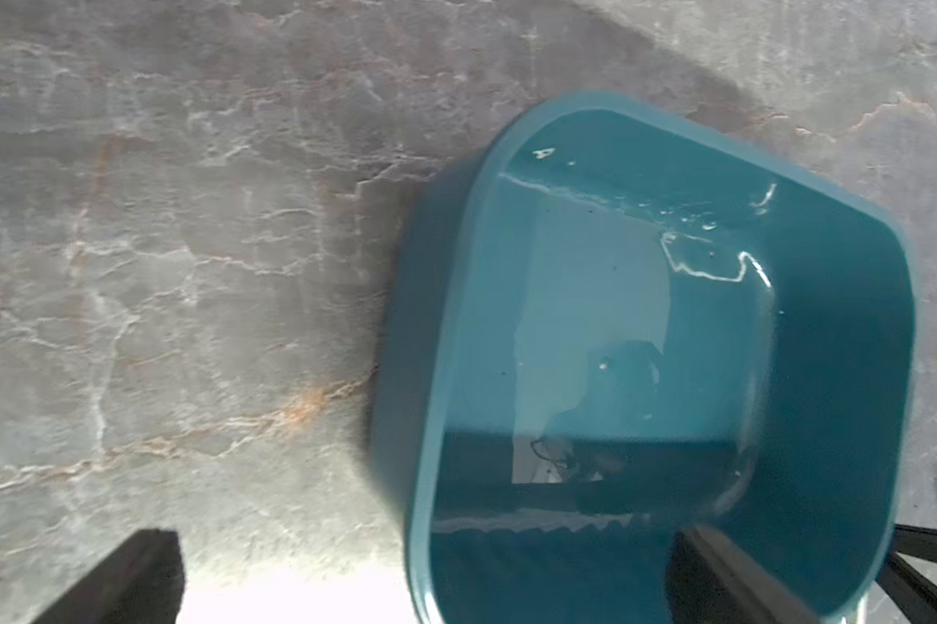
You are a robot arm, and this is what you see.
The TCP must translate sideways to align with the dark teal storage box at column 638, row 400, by 11 cm to the right.
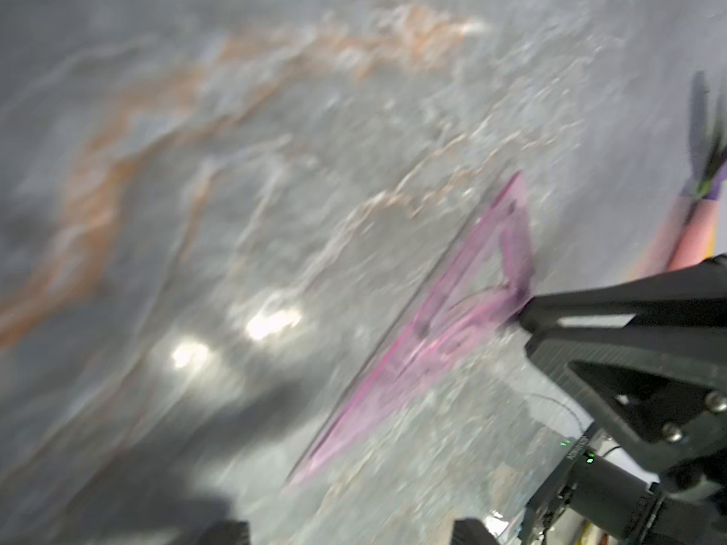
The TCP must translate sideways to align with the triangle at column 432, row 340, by 3 cm to the right.
